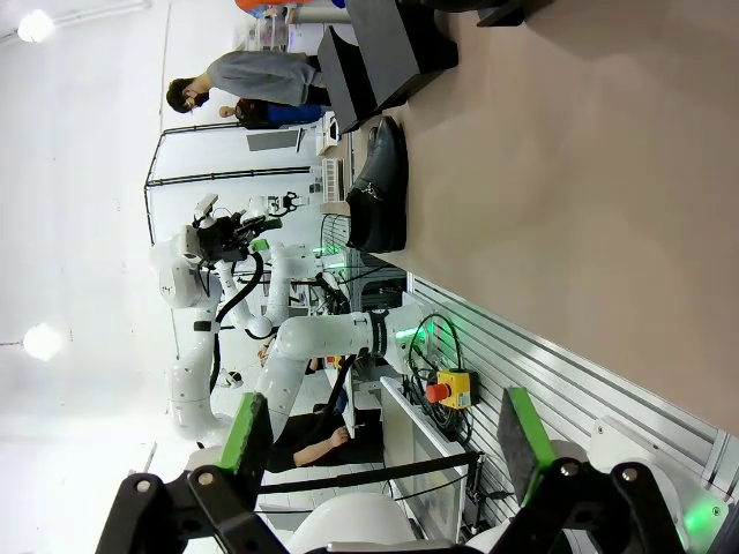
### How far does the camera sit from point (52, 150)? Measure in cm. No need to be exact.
418 cm

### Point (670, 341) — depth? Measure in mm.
255 mm

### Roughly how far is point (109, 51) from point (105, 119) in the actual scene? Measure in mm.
1071 mm

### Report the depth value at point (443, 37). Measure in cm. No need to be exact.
52 cm

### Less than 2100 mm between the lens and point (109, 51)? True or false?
False

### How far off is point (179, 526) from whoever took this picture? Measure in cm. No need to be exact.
9 cm

